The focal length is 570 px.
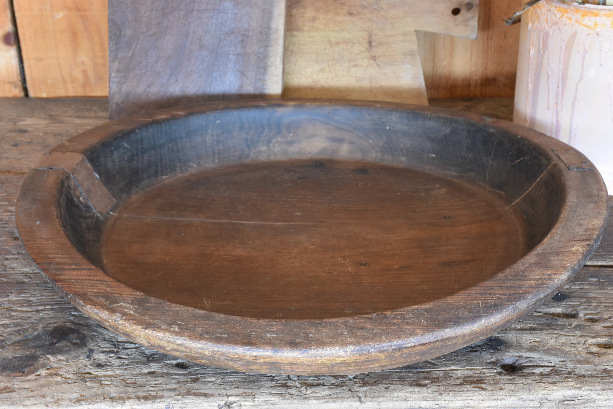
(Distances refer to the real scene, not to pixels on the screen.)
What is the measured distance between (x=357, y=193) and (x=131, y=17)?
0.50 metres

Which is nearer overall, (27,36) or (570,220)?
(570,220)

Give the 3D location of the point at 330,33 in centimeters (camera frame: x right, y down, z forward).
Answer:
(4, -31, 104)

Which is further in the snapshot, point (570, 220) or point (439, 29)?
point (439, 29)

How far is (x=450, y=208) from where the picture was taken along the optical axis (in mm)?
753

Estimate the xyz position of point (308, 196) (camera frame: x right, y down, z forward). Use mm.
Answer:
(2, -11, 794)

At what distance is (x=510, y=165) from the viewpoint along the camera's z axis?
78 centimetres

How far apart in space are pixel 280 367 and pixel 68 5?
3.30 feet

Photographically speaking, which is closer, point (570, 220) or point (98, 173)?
point (570, 220)

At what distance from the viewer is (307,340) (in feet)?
1.33

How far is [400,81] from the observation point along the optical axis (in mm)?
1041

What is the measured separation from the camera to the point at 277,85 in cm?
99

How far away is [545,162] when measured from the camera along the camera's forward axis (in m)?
0.70

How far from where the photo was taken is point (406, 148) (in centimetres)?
89

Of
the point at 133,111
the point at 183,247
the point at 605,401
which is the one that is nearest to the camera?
the point at 605,401

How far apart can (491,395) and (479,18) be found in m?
0.85

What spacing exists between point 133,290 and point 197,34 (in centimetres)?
62

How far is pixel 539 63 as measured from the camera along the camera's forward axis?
0.81 metres

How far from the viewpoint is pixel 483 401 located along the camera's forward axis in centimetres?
50

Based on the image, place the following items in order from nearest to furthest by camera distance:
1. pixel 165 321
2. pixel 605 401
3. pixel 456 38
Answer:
pixel 165 321, pixel 605 401, pixel 456 38

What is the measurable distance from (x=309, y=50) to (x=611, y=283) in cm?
65

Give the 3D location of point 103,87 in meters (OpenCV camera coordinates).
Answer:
(-0.45, -0.26, 1.24)

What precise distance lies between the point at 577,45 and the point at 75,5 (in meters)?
0.93
